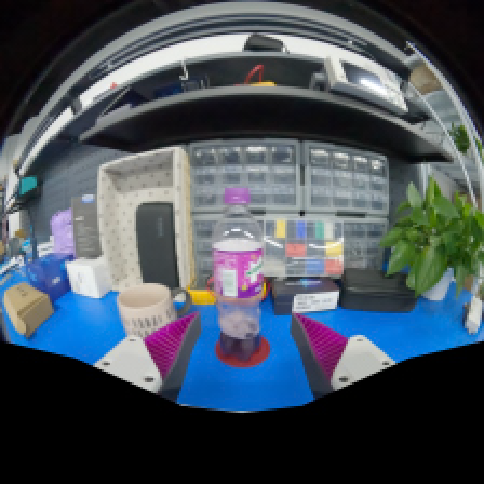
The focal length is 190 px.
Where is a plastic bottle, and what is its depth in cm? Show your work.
Position in the image: (238, 245)
Endpoints: (214, 274), (260, 274)
Apparent size = 260 - 214 = 46 px
Actual size ~ 5.1 cm
Depth = focal length * actual size / apparent size = 190 * 5.1 / 46 = 21.1 cm
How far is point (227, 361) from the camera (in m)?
0.236
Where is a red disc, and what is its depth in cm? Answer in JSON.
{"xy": [262, 351], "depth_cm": 25.8}
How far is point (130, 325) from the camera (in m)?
0.222
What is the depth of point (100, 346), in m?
0.217
